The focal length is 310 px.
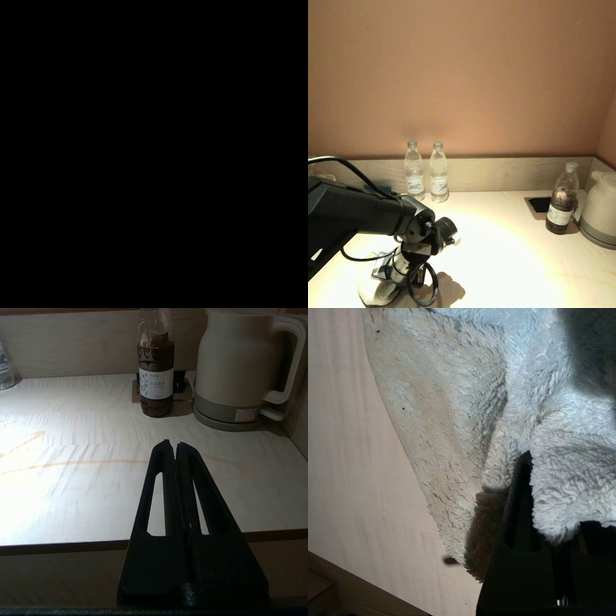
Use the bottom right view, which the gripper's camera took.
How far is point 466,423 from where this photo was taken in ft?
0.459

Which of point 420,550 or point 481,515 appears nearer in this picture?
point 481,515

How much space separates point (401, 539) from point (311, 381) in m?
0.114

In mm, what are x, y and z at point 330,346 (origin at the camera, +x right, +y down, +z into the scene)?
(-72, -65, 192)

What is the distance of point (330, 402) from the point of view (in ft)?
0.686

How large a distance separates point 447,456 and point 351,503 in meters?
0.111

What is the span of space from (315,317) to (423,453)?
10.2cm

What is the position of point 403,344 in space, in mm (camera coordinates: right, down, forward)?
(-26, -54, 150)

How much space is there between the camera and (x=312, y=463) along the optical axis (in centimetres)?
24.2

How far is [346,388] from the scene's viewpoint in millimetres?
197

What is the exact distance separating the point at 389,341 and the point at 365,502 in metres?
0.113

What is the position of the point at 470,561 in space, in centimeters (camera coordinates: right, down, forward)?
(0.4, 4.7, 14.8)

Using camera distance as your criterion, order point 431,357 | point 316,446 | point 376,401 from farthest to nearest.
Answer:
1. point 316,446
2. point 376,401
3. point 431,357

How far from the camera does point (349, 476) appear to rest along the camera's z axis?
224mm

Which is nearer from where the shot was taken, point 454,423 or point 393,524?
point 454,423

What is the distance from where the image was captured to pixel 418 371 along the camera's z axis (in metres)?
0.151

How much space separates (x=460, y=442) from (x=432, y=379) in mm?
31

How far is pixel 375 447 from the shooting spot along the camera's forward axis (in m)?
0.200

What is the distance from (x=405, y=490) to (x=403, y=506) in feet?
0.038

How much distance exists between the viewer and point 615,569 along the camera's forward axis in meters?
0.072

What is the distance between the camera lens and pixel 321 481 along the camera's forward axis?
245 mm

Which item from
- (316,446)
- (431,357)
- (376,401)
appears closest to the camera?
(431,357)

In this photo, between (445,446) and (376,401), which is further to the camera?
(376,401)
